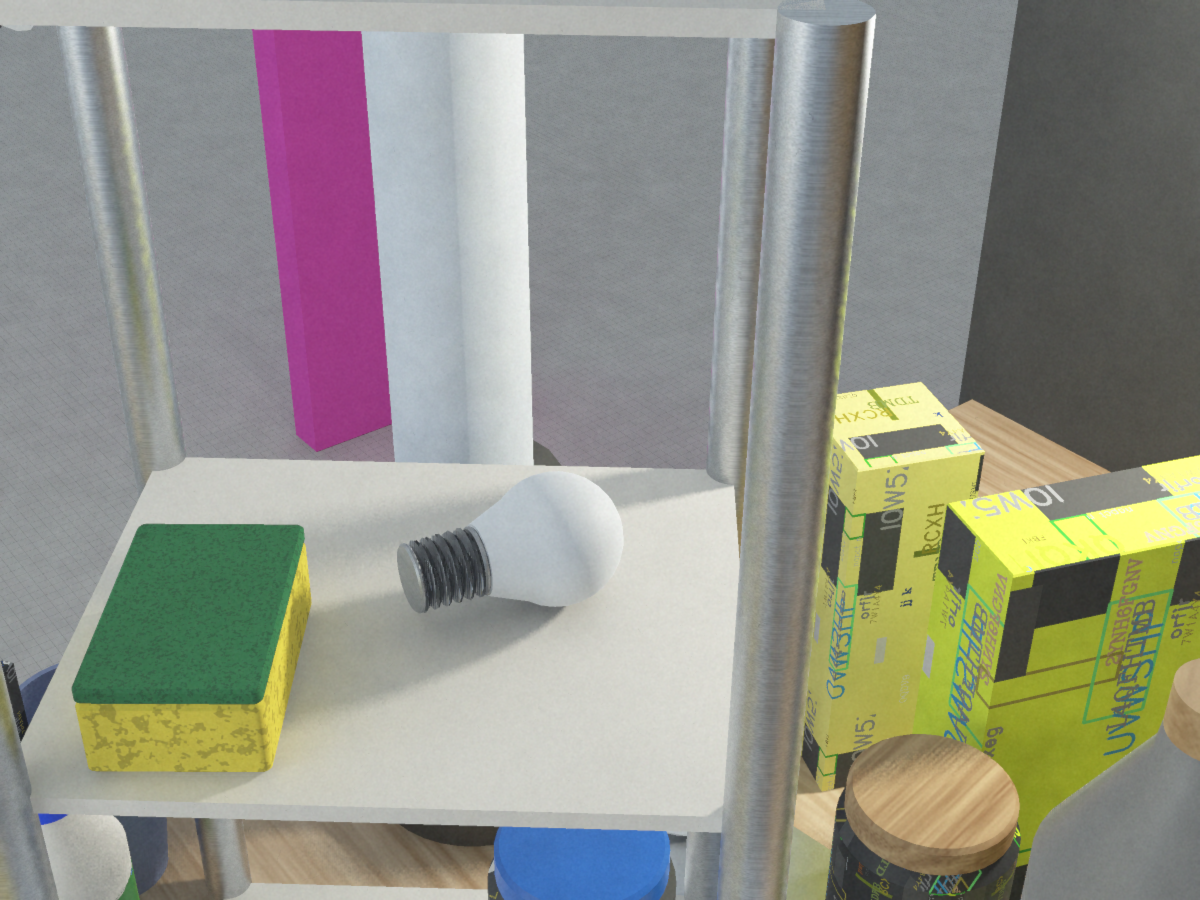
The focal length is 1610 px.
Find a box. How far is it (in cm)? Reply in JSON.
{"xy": [879, 568], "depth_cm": 79.2}
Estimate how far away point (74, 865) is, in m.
0.668
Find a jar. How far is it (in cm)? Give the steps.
Location: (924, 824)
Edges: (835, 817), (1017, 817)
Span in pixels = 1017 - 835 = 182 px
Physical span ~ 7.5 cm
Distance = focal length * physical span / span in pixels = 1610 * 7.5 / 182 = 66.3 cm
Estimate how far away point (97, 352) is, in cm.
286.6
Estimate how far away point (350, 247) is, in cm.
245.8
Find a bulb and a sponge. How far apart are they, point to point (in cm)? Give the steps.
Bulb: at (521, 548), depth ~ 55.4 cm
Sponge: at (196, 650), depth ~ 50.6 cm
Difference in the image plane ~ 10.4 cm
Depth difference = 55.4 - 50.6 = 4.8 cm
Total distance = sqrt(difference in the image plane**2 + depth difference**2) = sqrt(10.4**2 + 4.8**2) = 11.5 cm
